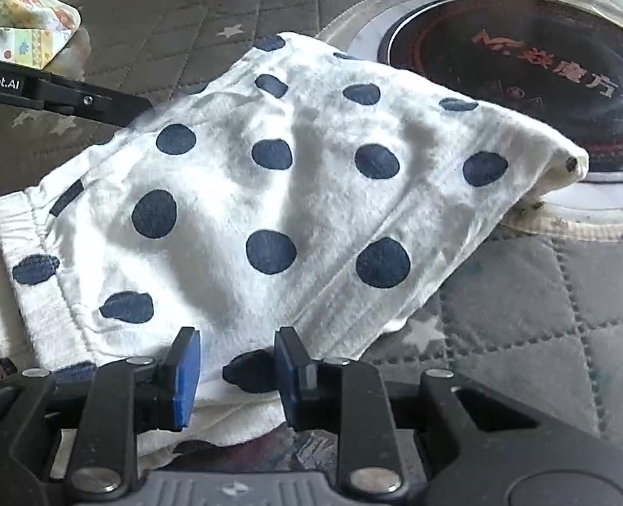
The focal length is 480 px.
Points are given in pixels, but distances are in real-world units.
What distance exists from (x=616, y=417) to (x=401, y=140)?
15.7 centimetres

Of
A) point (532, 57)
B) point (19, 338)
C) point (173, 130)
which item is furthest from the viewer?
point (532, 57)

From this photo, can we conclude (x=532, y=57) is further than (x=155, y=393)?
Yes

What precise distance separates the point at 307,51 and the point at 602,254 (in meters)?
0.210

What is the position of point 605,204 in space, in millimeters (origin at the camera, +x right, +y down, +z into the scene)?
(154, -23, 214)

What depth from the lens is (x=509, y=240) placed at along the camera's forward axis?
0.209 metres

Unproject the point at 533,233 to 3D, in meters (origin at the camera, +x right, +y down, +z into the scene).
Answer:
(0.106, -0.008, 0.209)

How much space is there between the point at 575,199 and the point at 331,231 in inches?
5.27

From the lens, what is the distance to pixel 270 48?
285mm

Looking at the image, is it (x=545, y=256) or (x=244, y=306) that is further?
(x=545, y=256)

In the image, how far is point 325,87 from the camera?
25.6 centimetres

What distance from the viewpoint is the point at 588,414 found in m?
0.157

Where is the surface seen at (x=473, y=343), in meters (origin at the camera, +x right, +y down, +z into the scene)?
(0.066, 0.036, 0.183)

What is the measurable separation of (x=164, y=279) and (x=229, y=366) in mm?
48

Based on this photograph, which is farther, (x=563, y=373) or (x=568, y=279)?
(x=568, y=279)

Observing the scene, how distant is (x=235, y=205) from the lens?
202 millimetres

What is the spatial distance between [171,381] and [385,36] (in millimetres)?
325

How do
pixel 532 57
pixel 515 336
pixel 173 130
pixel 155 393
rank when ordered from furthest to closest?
pixel 532 57
pixel 173 130
pixel 515 336
pixel 155 393

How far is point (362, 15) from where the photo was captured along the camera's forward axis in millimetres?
365

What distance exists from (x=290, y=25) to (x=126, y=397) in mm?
367

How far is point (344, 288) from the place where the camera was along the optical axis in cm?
17.9

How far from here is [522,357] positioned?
177 mm

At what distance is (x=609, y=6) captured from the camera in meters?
0.345
